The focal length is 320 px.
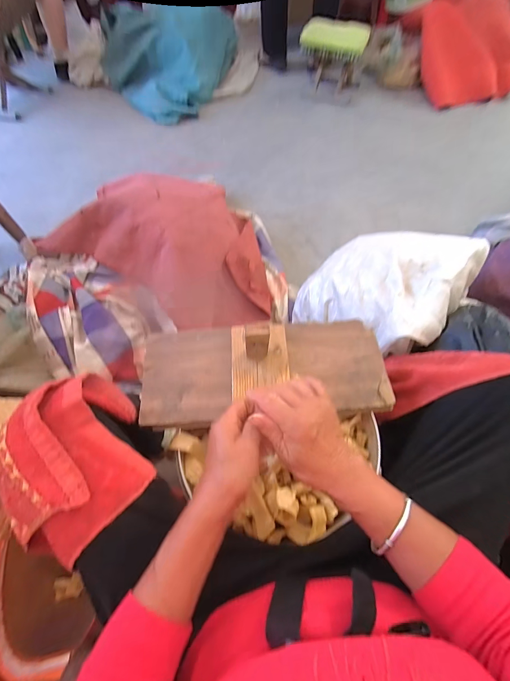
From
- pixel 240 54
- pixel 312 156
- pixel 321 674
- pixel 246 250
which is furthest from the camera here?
pixel 240 54

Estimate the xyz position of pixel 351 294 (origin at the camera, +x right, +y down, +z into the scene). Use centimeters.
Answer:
(21.7, -10.3, 71.6)

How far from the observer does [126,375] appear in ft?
2.360

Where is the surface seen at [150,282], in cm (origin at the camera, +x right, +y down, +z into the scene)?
(-26.9, -14.9, 82.3)

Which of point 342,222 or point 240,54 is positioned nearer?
point 342,222

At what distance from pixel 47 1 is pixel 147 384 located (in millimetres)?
1884

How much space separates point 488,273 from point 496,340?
0.356m

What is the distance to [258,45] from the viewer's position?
1696 millimetres

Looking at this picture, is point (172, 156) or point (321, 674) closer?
point (321, 674)

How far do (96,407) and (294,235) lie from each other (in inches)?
34.43

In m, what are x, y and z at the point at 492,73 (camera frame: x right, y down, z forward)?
(1.055, -1.188, 1.419)

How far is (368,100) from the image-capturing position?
57.75 inches

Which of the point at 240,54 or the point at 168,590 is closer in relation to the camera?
the point at 168,590

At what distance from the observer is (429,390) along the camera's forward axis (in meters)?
0.513

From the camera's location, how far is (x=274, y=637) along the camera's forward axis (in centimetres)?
27.9

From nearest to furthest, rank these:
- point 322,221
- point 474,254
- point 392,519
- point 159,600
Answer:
point 159,600
point 392,519
point 474,254
point 322,221

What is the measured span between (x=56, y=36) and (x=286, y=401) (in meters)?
2.080

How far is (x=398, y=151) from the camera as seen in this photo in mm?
1334

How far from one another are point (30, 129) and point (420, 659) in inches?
76.06

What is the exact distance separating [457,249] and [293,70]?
148.4 centimetres

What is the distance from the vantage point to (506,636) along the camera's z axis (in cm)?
26.5

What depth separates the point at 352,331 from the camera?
0.547m

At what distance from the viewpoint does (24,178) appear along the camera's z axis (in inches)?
48.81
